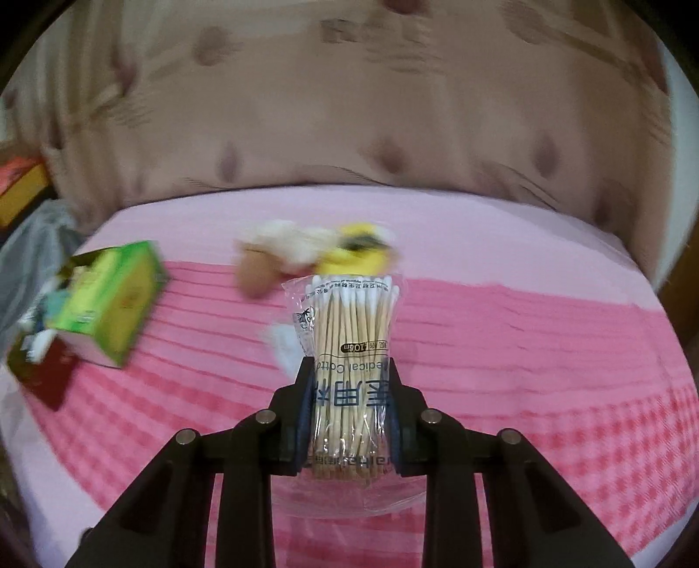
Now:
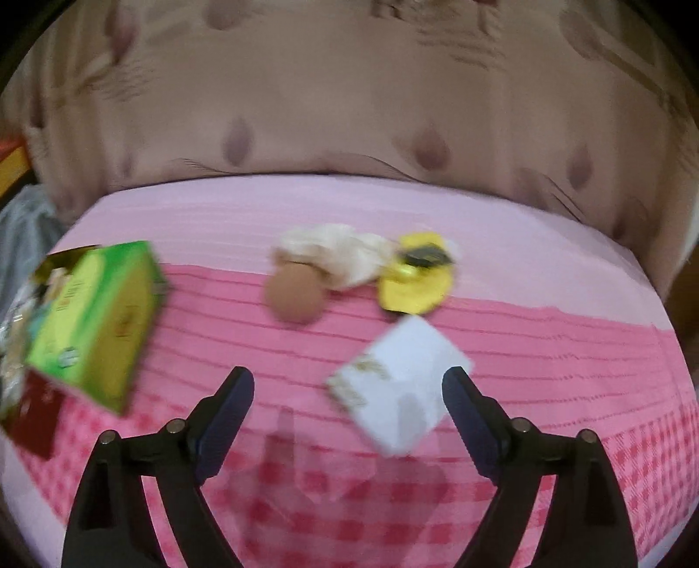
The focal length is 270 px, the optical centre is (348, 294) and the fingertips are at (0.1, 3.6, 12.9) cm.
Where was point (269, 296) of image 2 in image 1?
[239, 280]
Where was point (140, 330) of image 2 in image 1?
[142, 307]
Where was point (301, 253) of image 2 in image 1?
[253, 242]
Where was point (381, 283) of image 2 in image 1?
[320, 265]
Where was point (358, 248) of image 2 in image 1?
[299, 237]
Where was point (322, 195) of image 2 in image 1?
[300, 203]
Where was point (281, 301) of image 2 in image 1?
[244, 282]
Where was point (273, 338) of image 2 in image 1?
[240, 310]
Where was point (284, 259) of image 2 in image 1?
[243, 249]
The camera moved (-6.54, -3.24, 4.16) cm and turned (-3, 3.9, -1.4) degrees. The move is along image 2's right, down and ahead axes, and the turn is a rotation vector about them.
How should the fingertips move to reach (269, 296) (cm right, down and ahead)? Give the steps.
Match in image 1: (239, 280)
Lens distortion: too large to triangulate
Depth ≈ 19.3 cm
Right of the camera ≈ -5.8 cm
Down from the camera ≈ 0.2 cm
Offset = (right, down, depth) − fingertips = (-5.8, 0.2, 19.3) − (0.1, 3.6, 12.9) = (-5.9, -3.4, 6.4) cm
Would closing now pinch that exact spot? no
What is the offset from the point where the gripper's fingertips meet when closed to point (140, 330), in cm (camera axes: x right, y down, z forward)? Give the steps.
Match in image 1: (142, 307)
Lens distortion: too large to triangulate
Depth ≈ 16.6 cm
Right of the camera ≈ -16.6 cm
Down from the camera ≈ 2.9 cm
Offset = (right, down, depth) − fingertips = (-16.6, 2.9, 16.6) − (0.1, 3.6, 12.9) = (-16.7, -0.7, 3.7) cm
Would closing now pinch that exact spot? no
